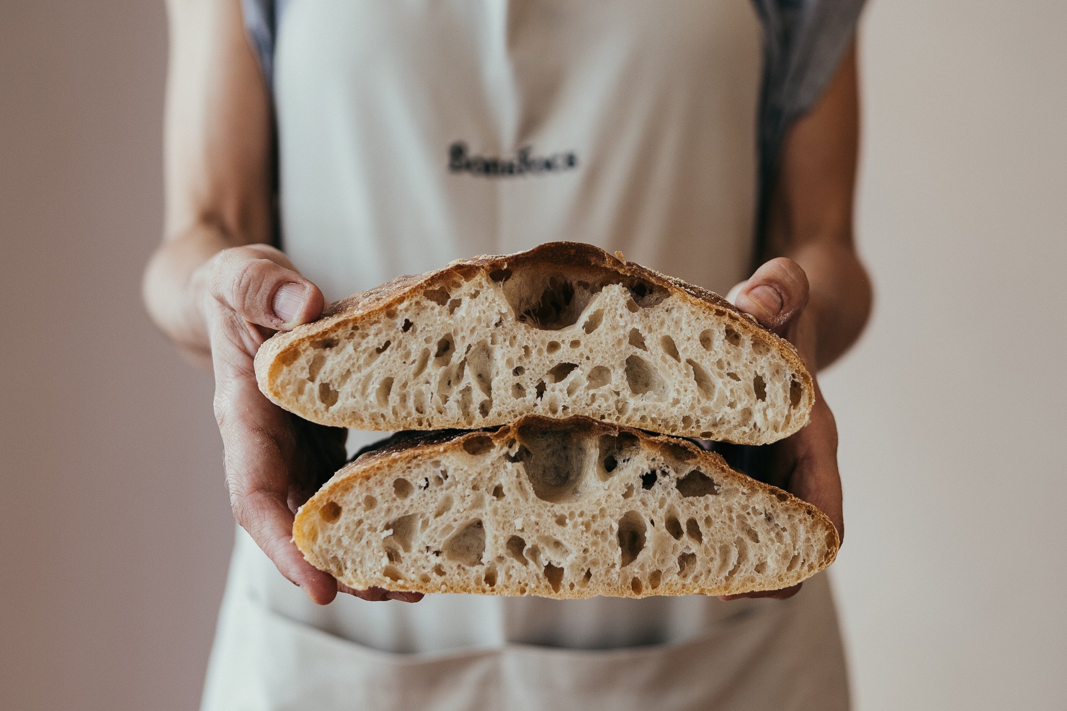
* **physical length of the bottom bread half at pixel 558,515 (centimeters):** 22.0
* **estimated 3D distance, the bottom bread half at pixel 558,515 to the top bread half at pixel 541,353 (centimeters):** 6.7
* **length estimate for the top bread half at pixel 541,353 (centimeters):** 22.0
